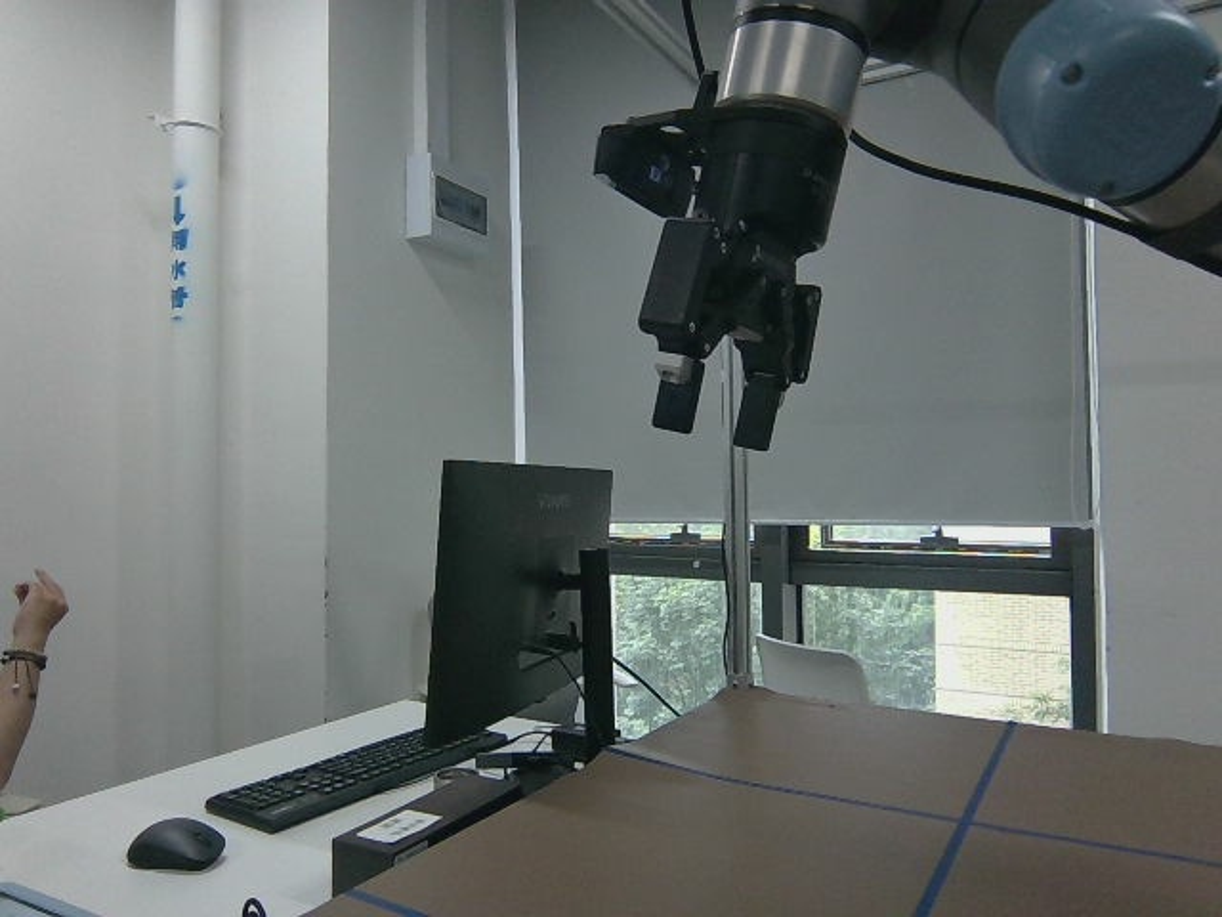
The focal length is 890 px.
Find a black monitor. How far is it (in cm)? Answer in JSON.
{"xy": [524, 581], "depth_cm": 113.9}
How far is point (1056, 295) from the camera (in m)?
2.273
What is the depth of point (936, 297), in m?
2.408
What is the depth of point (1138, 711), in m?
2.107
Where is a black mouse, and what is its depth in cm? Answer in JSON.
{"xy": [188, 845], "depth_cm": 97.9}
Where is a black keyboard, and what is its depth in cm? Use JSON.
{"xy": [273, 803], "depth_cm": 111.8}
